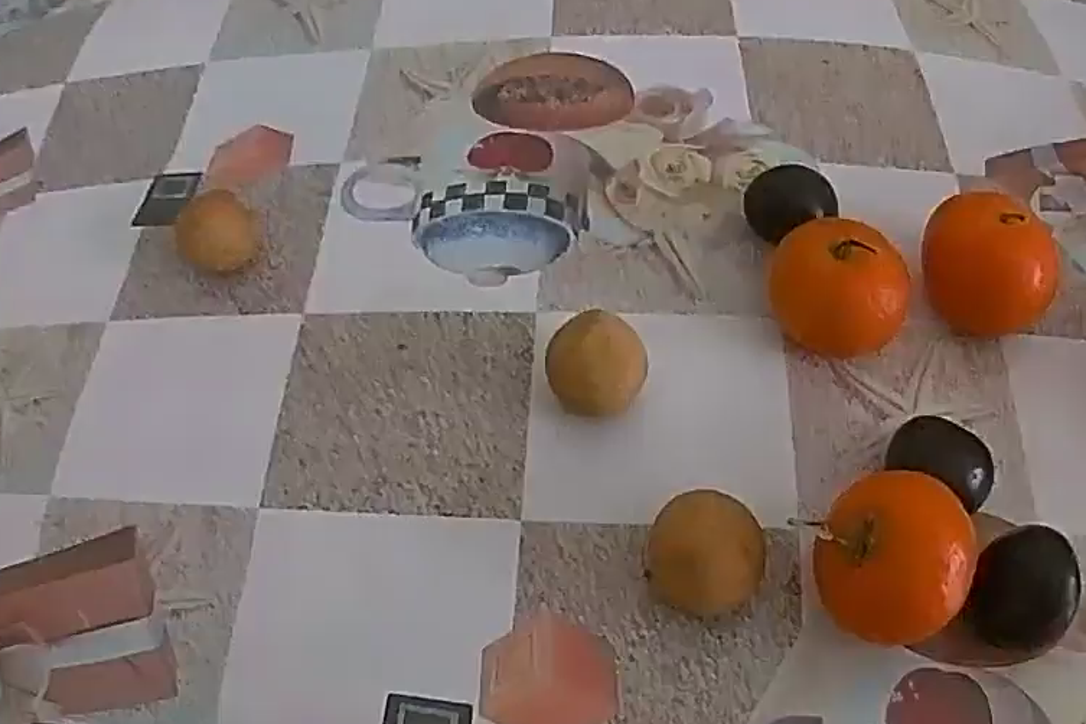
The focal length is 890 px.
If a laser pointer held at the brown longan put its dot on the orange located at (892, 554), in which direction across the image was it shining, left or right?
Answer: Right.
To give the orange located at (892, 554) more sideways clearance from the brown longan, which way should the orange located at (892, 554) be slid in the image, left or right?
Answer: Right.
